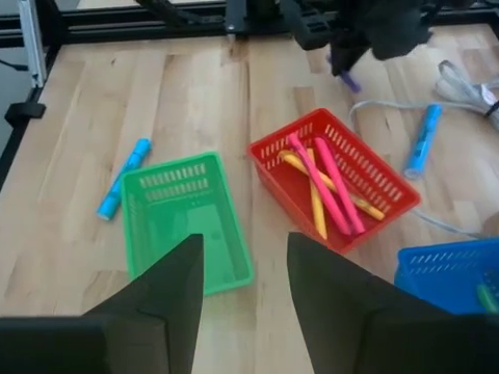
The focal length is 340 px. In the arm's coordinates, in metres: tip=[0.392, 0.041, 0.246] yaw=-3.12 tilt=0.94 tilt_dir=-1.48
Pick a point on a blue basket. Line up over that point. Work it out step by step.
Blue basket: at (444, 269)
Spot straight below the gripper: (251, 352)
Offset right in the picture ≈ 0.197 m
Offset up in the picture ≈ 0.071 m
Picture right, in the arm's axes = (cos(yaw), sin(yaw)) = (cos(-3.12), sin(-3.12)) = (-1.000, -0.022)
Picture up, in the arm's axes = (-sin(yaw), cos(yaw)) = (0.022, -1.000)
Move = offset right * picture right + offset up * picture up = 0.197 * (-1.000, -0.022) + 0.071 * (0.022, -1.000) = (-0.195, -0.075) m
Goal = tip + move = (0.392, 0.041) + (-0.195, -0.075) = (0.197, -0.034) m
Distance to move = sqrt((-0.195)^2 + (-0.075)^2) = 0.209 m
Lined up before the move (within 0.02 m)? 0.209 >= 0.02, so no
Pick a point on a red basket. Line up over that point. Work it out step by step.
Red basket: at (375, 182)
Spot straight below the gripper: (251, 352)
Offset right in the picture ≈ 0.147 m
Offset up in the picture ≈ 0.165 m
Picture right, in the arm's axes = (cos(yaw), sin(yaw)) = (cos(-3.12), sin(-3.12)) = (-1.000, -0.022)
Picture up, in the arm's axes = (-sin(yaw), cos(yaw)) = (0.022, -1.000)
Move = offset right * picture right + offset up * picture up = 0.147 * (-1.000, -0.022) + 0.165 * (0.022, -1.000) = (-0.143, -0.168) m
Goal = tip + move = (0.392, 0.041) + (-0.143, -0.168) = (0.249, -0.127) m
Distance to move = sqrt((-0.143)^2 + (-0.168)^2) = 0.221 m
Lined up before the move (within 0.02 m)? 0.221 >= 0.02, so no
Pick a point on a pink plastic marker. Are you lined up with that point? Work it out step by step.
Pink plastic marker: at (326, 196)
Spot straight below the gripper: (251, 352)
Offset right in the picture ≈ 0.092 m
Offset up in the picture ≈ 0.152 m
Picture right, in the arm's axes = (cos(yaw), sin(yaw)) = (cos(-3.12), sin(-3.12)) = (-1.000, -0.022)
Picture up, in the arm's axes = (-sin(yaw), cos(yaw)) = (0.022, -1.000)
Move = offset right * picture right + offset up * picture up = 0.092 * (-1.000, -0.022) + 0.152 * (0.022, -1.000) = (-0.089, -0.154) m
Goal = tip + move = (0.392, 0.041) + (-0.089, -0.154) = (0.303, -0.113) m
Distance to move = sqrt((-0.089)^2 + (-0.154)^2) = 0.178 m
Lined up (within 0.02 m)? 0.178 >= 0.02, so no
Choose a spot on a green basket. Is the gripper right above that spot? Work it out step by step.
Green basket: at (176, 193)
Spot straight below the gripper: (251, 352)
Offset right in the picture ≈ -0.081 m
Offset up in the picture ≈ 0.175 m
Picture right, in the arm's axes = (cos(yaw), sin(yaw)) = (cos(-3.12), sin(-3.12)) = (-1.000, -0.022)
Picture up, in the arm's axes = (-sin(yaw), cos(yaw)) = (0.022, -1.000)
Move = offset right * picture right + offset up * picture up = -0.081 * (-1.000, -0.022) + 0.175 * (0.022, -1.000) = (0.085, -0.173) m
Goal = tip + move = (0.392, 0.041) + (0.085, -0.173) = (0.477, -0.132) m
Distance to move = sqrt(0.085^2 + (-0.173)^2) = 0.193 m
Lined up (within 0.02 m)? 0.193 >= 0.02, so no
